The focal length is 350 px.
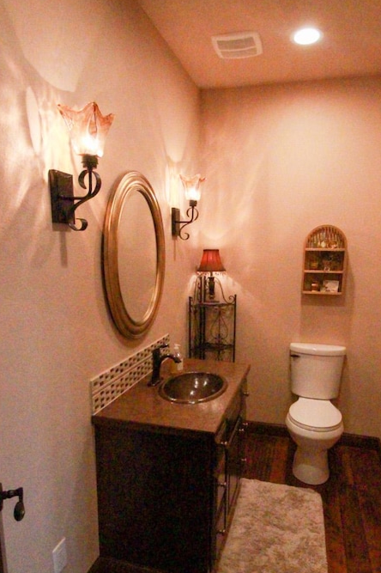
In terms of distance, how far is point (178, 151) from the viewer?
237 cm

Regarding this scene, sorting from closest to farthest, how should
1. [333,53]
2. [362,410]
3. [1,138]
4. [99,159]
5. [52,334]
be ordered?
1. [1,138]
2. [52,334]
3. [99,159]
4. [333,53]
5. [362,410]

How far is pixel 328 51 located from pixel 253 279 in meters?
1.51

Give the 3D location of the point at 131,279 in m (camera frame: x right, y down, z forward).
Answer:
(-0.29, -0.03, 1.79)

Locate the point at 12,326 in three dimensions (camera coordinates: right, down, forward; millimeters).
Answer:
(-540, 129, 1118)

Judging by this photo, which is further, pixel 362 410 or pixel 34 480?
pixel 362 410

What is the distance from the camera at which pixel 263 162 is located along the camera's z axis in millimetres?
2655

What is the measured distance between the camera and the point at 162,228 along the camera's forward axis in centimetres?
210

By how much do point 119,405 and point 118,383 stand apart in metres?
0.12

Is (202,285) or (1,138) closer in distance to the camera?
(1,138)

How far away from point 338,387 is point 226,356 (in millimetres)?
906

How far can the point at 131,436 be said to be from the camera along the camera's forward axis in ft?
4.84

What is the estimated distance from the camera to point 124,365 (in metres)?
1.74

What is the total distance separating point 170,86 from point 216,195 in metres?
0.82

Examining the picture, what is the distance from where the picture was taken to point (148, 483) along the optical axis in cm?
146

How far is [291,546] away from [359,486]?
2.46 ft

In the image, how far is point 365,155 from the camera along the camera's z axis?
2424mm

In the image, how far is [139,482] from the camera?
1471mm

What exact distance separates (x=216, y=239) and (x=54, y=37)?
1.73 metres

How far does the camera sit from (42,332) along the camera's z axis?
124 centimetres

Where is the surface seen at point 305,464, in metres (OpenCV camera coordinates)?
(0.78, 1.20, 2.21)

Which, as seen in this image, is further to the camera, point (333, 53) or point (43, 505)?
point (333, 53)

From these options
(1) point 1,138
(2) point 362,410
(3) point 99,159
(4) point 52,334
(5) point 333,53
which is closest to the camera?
(1) point 1,138
